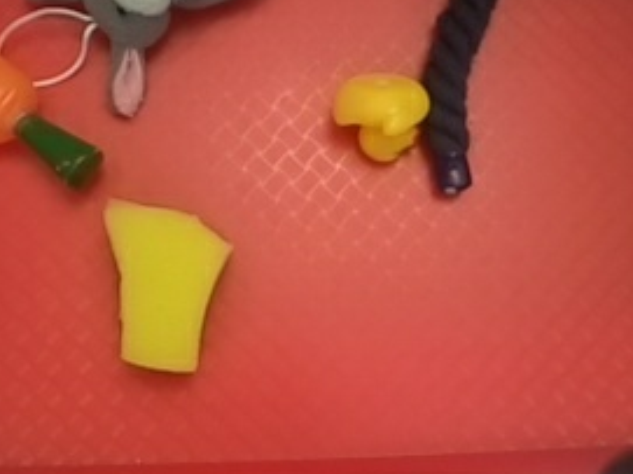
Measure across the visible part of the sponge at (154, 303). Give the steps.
Actual size: about 6.1 cm
Opposite edges: (143, 366), (172, 208)
Size in pixels = sqrt((172 - 143)^2 + (366 - 208)^2) = 161 px
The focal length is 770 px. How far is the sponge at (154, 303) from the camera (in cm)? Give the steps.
Distance from the camera = focal length * actual size / size in pixels = 770 * 6.1 / 161 = 29.2 cm
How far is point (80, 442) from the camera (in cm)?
29.9
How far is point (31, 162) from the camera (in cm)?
30.7
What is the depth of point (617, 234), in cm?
30.8
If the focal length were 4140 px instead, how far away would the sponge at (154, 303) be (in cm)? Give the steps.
Distance from the camera = focal length * actual size / size in pixels = 4140 * 6.1 / 161 = 156.9 cm
